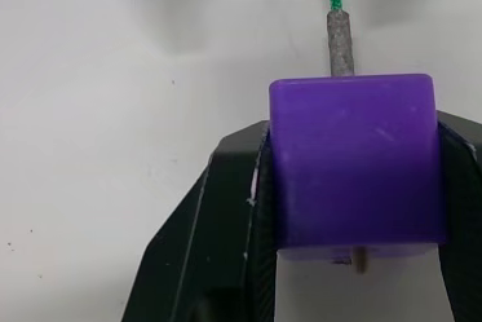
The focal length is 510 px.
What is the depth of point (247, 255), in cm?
6.2
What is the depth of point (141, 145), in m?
0.108
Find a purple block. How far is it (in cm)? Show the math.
Location: (356, 158)
Opposite edges: (351, 76), (362, 244)
Apparent span = √((362 - 351)² + (244 - 76)²) = 168 px
True span ≈ 2.7 cm
Distance = focal length · true span / apparent span = 510 · 2.7 / 168 = 8.2 cm
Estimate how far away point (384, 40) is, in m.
0.114
